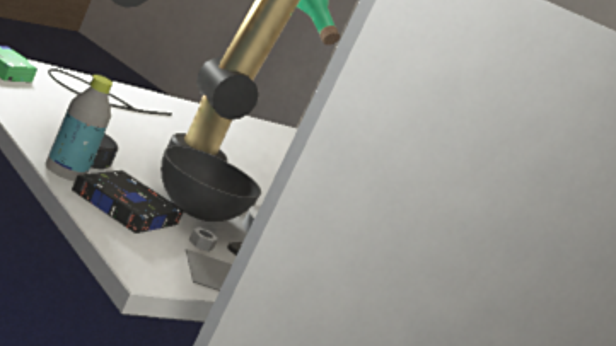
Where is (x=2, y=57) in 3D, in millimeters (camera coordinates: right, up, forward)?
(-500, 190, 1738)

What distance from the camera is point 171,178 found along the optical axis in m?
1.502

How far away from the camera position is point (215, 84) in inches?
66.02

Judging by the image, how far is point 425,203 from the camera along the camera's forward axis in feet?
3.824

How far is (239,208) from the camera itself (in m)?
1.518

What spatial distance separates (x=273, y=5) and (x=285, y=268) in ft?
2.213

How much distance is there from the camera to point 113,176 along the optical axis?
4.827 ft

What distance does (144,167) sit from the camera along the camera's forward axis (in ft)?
5.380

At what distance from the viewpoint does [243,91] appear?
1.691m

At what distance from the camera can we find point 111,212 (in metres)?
1.398

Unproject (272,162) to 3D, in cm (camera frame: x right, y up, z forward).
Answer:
(-6.7, 1.9, 198.8)

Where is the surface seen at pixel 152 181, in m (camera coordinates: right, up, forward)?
(-0.233, -0.012, 1.601)

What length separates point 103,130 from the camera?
1449mm
